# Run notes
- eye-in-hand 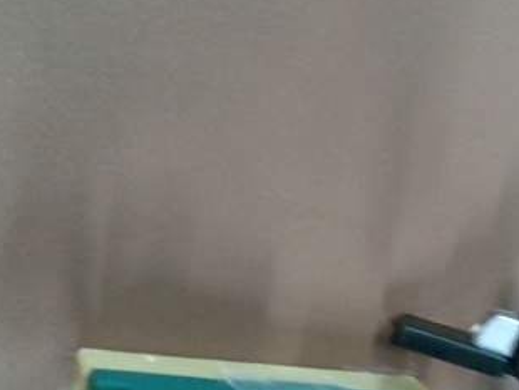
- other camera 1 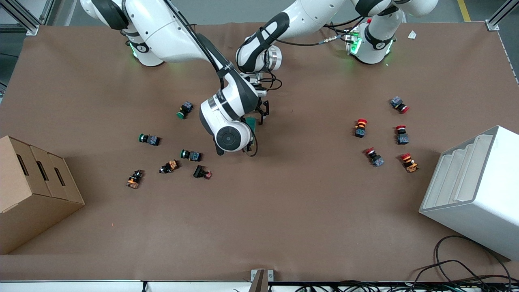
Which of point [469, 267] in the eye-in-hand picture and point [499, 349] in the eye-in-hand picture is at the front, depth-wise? point [499, 349] in the eye-in-hand picture
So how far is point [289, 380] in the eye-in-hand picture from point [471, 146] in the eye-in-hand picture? 0.104 m
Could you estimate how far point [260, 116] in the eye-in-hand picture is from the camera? 0.197 m
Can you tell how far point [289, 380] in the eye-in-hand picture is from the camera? 0.198 m
